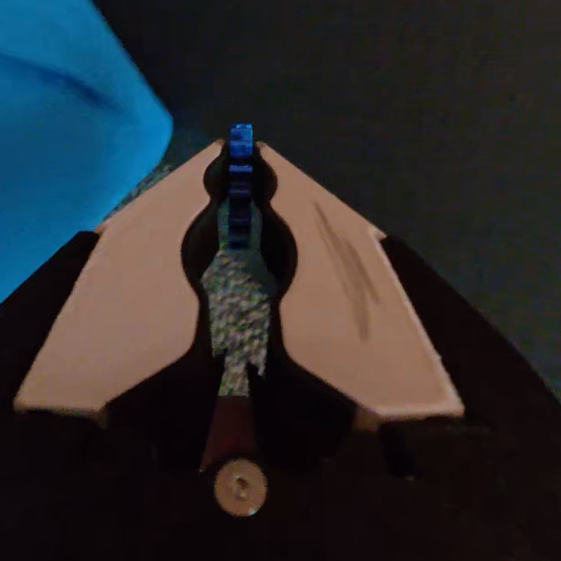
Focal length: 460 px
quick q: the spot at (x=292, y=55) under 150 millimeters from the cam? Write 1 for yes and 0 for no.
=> 0
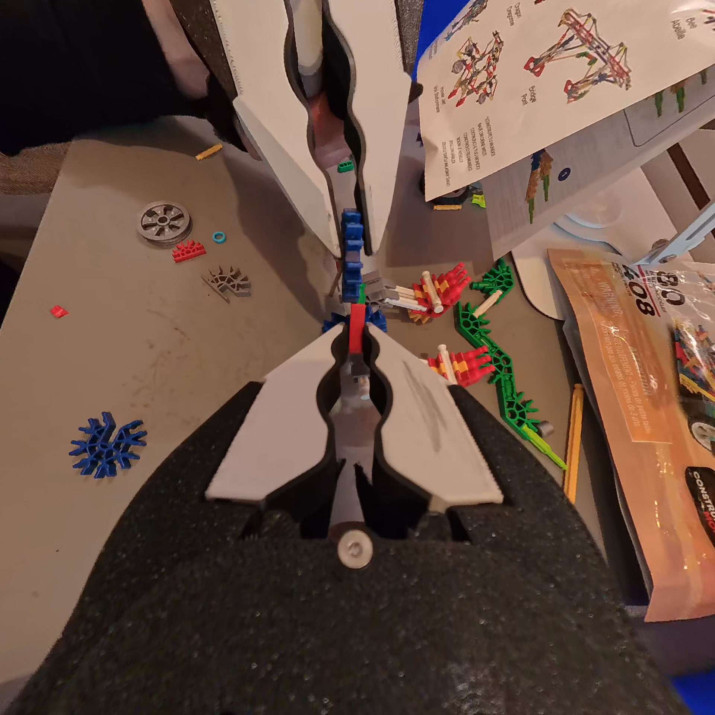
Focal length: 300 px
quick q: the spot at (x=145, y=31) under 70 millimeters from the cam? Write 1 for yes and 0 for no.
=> 0
